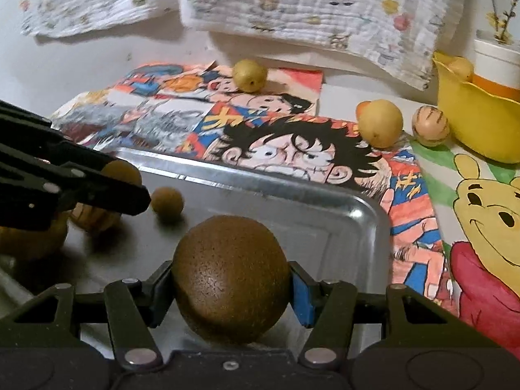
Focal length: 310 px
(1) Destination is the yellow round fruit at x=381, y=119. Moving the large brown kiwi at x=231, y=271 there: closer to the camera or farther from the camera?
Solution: farther
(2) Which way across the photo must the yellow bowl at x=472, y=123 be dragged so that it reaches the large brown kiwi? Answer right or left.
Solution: left
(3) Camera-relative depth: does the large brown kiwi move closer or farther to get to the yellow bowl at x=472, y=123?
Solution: farther
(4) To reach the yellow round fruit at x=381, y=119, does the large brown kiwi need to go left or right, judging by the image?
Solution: right
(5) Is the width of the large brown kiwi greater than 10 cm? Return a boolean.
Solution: false
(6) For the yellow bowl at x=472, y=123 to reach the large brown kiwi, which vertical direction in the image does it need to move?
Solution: down
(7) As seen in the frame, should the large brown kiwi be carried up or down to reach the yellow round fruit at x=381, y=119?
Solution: up
